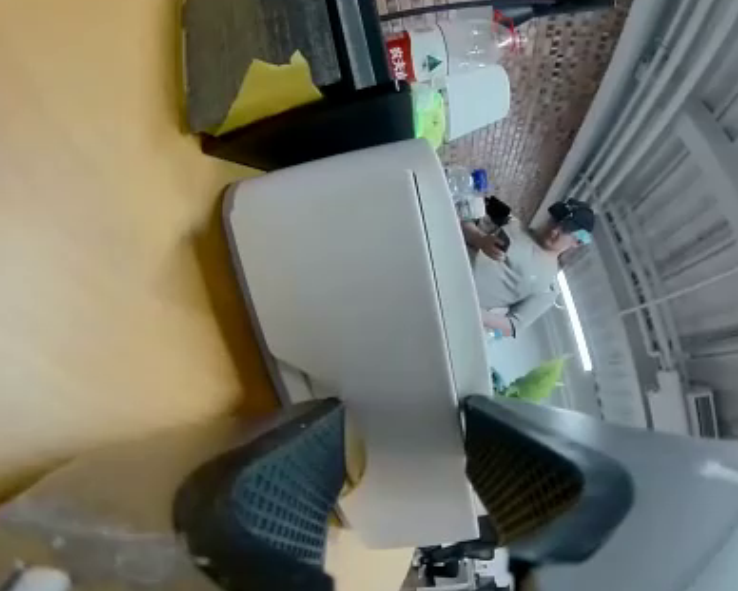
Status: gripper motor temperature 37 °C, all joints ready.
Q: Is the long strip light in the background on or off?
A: The strip light is on.
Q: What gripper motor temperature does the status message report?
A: 37 °C
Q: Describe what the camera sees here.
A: The view is tilted sideways, with two dark gripper fingers with textured pads around a smooth white object on a yellowish-tan surface. Near it are a dark box-like object with a torn yellow piece on it and several bottles. Behind them are a brick-patterned wall, a person in a cap and a pale ceiling with pipes and a lit strip light.
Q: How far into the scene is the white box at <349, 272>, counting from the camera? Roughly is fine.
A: 100 mm
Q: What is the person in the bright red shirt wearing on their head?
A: The person's shirt is pale rather than bright red, and they are wearing a dark cap.
